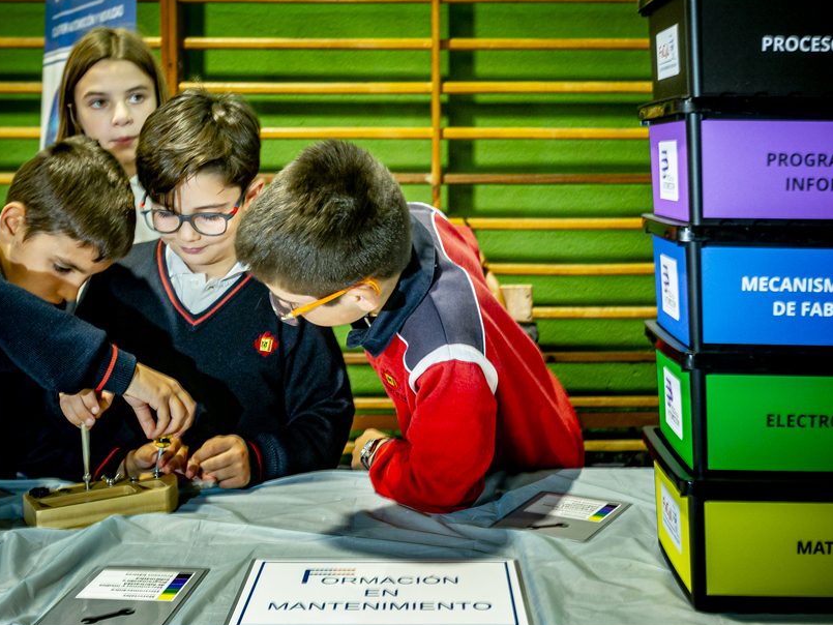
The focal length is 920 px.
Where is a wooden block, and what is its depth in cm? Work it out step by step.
Location: (100, 502)
Edges: (24, 513), (177, 489)
Span in pixels = sqrt((177 - 24)^2 + (513 - 489)^2) = 155 px
Real span: about 17.3 cm
Distance = focal length * real span / span in pixels = 920 * 17.3 / 155 = 102.7 cm
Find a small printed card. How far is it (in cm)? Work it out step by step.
Location: (562, 516)
Edges: (493, 524), (629, 505)
Span in pixels = sqrt((629 - 493)^2 + (524 - 505)^2) = 137 px
Real span: about 15.2 cm
Distance = focal length * real span / span in pixels = 920 * 15.2 / 137 = 102.1 cm
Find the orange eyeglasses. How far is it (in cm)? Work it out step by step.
Location: (301, 309)
Edges: (274, 311), (380, 285)
Span in pixels = sqrt((380 - 274)^2 + (311 - 285)^2) = 109 px
Real span: about 13.0 cm
Distance = focal length * real span / span in pixels = 920 * 13.0 / 109 = 109.7 cm
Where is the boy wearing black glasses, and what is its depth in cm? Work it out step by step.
Location: (212, 316)
Edges: (171, 100), (249, 483)
Span in pixels = sqrt((249 - 171)^2 + (483 - 100)^2) = 391 px
Real span: about 57.0 cm
Distance = focal length * real span / span in pixels = 920 * 57.0 / 391 = 134.1 cm
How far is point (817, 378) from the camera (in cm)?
82.3
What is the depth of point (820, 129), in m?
0.82
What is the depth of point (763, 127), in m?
0.82
